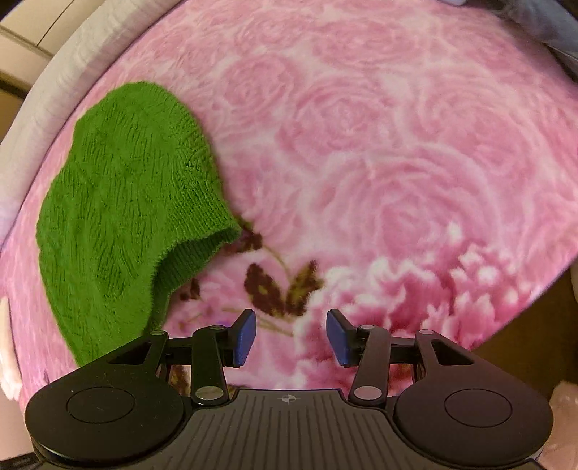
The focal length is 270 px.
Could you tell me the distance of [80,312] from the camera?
30.3cm

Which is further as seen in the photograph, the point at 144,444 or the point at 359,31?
the point at 359,31

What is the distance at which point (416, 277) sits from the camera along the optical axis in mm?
184

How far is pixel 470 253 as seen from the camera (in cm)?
17.2

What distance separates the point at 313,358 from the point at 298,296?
0.052 m

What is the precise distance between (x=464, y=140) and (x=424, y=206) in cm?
7.5

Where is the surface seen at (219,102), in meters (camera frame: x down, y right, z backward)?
(-0.182, -0.084, -0.285)

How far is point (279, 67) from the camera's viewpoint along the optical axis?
0.262m

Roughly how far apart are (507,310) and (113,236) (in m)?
0.416

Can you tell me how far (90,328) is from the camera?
11.36 inches

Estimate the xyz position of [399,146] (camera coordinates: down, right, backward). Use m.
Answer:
(-0.089, 0.093, -0.202)

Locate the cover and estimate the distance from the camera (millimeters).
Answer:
(397, 163), 201 millimeters

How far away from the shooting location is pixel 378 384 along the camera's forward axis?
61mm

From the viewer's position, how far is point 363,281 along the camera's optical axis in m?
0.198

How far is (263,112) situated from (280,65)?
74 millimetres

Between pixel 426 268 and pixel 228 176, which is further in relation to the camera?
pixel 228 176

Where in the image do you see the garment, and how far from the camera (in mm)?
(126, 210), 289 mm

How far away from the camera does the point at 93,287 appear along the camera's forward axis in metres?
0.294
